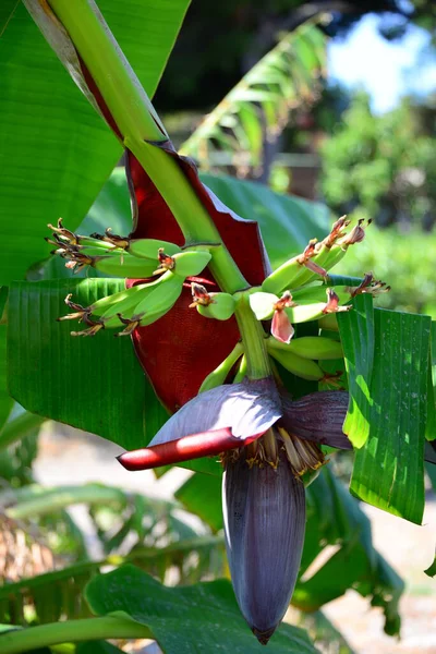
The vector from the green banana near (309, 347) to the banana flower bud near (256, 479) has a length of 0.15 m.
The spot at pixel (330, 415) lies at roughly 1.09 m from the camera.
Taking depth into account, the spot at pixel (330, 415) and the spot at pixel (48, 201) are 0.63 m apart.
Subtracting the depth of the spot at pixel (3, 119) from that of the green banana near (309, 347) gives -0.36 m.
